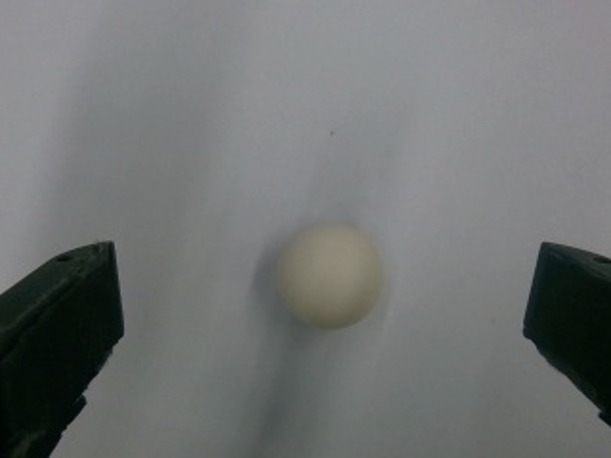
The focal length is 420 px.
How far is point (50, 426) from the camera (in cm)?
6.3
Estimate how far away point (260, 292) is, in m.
0.18
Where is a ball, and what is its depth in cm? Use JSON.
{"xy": [329, 275], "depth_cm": 13.8}
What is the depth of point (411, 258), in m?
0.17
